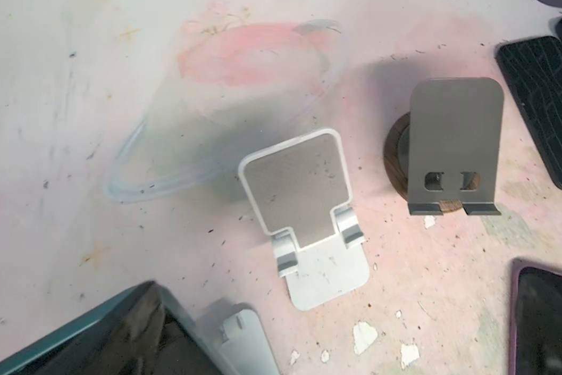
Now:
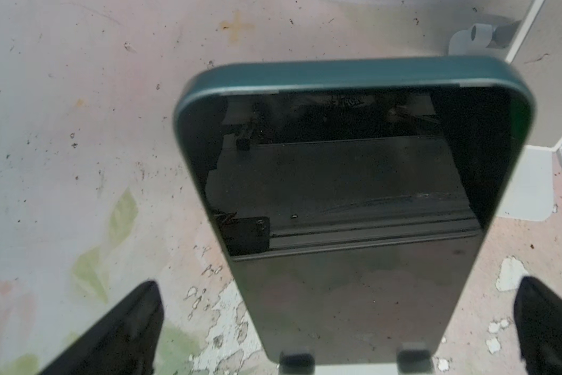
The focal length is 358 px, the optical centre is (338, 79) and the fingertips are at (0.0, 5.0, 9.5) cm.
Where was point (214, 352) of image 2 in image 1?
out of view
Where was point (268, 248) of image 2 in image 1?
out of view
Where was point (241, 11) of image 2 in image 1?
[98, 239]
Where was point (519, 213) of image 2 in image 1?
[349, 286]
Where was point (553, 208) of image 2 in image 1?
[373, 268]
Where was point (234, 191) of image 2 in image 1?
out of view
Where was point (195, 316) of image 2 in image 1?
out of view
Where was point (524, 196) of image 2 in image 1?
[346, 272]
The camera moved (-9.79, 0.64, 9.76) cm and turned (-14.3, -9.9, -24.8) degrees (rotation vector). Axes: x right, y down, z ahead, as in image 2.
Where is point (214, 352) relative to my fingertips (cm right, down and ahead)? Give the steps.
In image 1: out of view, so can't triangulate
Depth by eye ≈ 19.8 cm
Right of the camera ≈ -6.8 cm
Down from the camera ≈ 14.1 cm
Offset = (right, down, depth) - fingertips = (-6.8, 14.1, 19.8) - (0.0, 5.0, 9.5) = (-6.8, 9.1, 10.3) cm
Is that point where the fingertips would close? no
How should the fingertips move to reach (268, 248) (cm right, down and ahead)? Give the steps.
In image 1: out of view, so can't triangulate
Depth by eye ≈ 9.1 cm
Right of the camera ≈ -1.8 cm
Down from the camera ≈ 4.0 cm
Offset = (right, down, depth) - fingertips = (-1.8, 4.0, 9.1) - (0.0, 5.0, 9.5) = (-1.8, -1.0, -0.4) cm
Is that point where the fingertips would close? maybe
